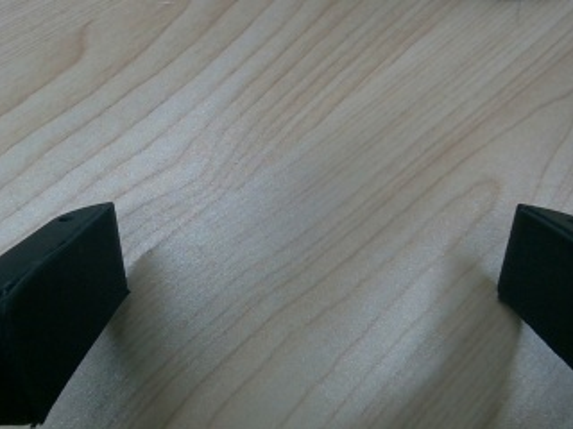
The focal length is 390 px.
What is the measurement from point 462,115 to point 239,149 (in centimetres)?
6.9

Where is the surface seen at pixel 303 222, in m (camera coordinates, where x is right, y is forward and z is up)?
(0.004, 0.104, -0.002)

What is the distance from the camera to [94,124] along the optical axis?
0.379ft

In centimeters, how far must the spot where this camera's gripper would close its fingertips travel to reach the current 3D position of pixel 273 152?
2.3

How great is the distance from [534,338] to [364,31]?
0.11m

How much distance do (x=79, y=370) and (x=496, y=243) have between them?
0.351 feet

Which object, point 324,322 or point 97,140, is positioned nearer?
point 324,322

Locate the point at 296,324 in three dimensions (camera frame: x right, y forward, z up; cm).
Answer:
(0.2, 9.3, -2.6)

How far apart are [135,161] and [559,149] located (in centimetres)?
12.3

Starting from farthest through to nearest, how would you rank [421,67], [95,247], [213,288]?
1. [421,67]
2. [213,288]
3. [95,247]

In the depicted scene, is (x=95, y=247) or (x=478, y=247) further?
(x=478, y=247)

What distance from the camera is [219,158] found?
0.11 meters

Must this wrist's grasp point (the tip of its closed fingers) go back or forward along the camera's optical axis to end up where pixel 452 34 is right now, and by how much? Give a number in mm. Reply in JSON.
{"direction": "forward", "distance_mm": 21}

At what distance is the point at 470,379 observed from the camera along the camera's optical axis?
88 millimetres

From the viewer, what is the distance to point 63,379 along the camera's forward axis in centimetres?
6.4

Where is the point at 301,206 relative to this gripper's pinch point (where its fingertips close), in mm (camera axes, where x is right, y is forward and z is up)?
(-4, -6, 4)

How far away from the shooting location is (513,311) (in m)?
0.09

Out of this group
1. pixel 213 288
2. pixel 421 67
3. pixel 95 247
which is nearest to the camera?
pixel 95 247

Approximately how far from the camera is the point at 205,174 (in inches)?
4.29

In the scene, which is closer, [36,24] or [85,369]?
[85,369]

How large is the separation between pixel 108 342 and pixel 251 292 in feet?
0.12

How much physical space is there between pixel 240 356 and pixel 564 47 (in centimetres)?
14.3

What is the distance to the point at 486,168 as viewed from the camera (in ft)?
0.36

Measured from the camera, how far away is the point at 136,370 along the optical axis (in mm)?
88

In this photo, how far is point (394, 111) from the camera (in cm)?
11.9

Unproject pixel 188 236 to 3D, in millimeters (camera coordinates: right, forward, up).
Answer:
(-26, 101, -6)

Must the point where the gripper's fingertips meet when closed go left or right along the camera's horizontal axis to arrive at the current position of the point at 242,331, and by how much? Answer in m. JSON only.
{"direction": "left", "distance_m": 0.018}
